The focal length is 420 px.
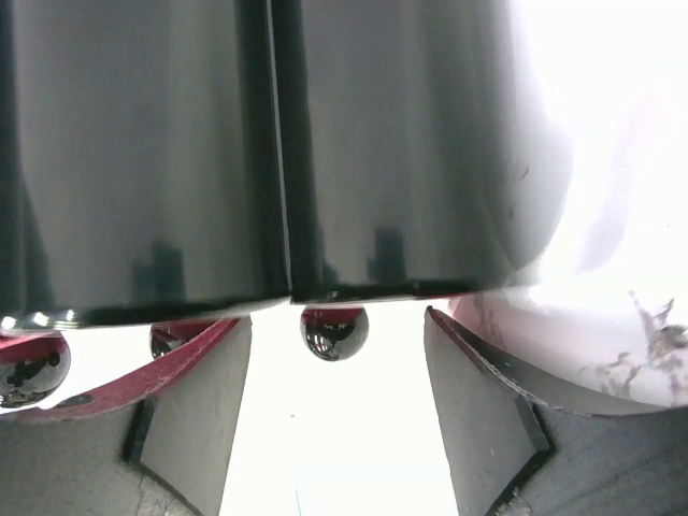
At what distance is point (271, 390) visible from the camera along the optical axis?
2.222 feet

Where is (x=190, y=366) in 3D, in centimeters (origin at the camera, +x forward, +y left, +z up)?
(9.3, 3.4, -2.4)

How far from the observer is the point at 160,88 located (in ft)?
0.295

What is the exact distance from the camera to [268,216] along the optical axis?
0.106m

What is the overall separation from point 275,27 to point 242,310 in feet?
0.238

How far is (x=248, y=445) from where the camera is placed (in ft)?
2.245

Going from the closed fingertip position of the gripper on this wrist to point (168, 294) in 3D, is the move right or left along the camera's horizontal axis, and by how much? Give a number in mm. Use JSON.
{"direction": "left", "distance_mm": 36}

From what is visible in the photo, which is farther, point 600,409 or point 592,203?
point 592,203

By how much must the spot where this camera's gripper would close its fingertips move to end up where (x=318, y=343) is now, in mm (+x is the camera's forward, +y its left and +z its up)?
(17, 7, -13)

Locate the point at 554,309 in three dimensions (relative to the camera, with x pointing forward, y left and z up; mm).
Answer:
(104, -53, -12)

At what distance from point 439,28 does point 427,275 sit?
0.197 ft

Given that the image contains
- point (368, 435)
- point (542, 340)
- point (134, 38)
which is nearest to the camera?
point (134, 38)

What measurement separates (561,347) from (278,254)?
0.074m

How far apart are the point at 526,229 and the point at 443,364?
0.044 metres

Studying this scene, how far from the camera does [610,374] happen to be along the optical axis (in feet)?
0.292

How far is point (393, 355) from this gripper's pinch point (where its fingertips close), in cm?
7.6

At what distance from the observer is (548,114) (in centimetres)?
10.1

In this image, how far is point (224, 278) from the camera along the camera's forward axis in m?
0.097

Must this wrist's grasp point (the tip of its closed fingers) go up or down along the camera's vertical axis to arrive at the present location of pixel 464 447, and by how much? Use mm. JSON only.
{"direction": "down", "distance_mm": 25}

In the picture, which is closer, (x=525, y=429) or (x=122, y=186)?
(x=525, y=429)

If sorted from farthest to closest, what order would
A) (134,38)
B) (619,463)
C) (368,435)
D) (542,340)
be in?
(368,435), (542,340), (134,38), (619,463)

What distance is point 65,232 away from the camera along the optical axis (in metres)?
0.087

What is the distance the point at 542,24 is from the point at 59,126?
113 mm

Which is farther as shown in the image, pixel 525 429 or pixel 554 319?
pixel 554 319

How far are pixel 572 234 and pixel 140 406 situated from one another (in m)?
0.096

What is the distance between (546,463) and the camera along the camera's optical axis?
0.062 meters

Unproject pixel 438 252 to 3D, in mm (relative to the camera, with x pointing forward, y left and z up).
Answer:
(101, -23, 2)
